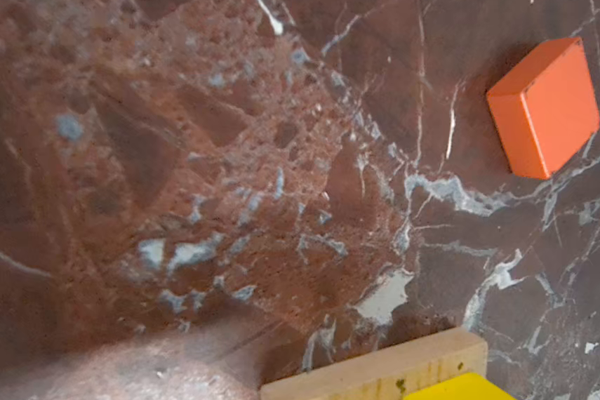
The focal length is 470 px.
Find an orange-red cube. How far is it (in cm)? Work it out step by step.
Location: (543, 107)
Edge pixels: (494, 122), (595, 98)
Apparent size = √((595 - 494)² + (122 - 98)²) = 104 px
Real size ≈ 3.4 cm
Depth = focal length · real size / apparent size = 470 · 3.4 / 104 = 15.4 cm
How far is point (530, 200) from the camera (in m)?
0.173
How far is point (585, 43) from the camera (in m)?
0.168
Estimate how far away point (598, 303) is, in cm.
20.9
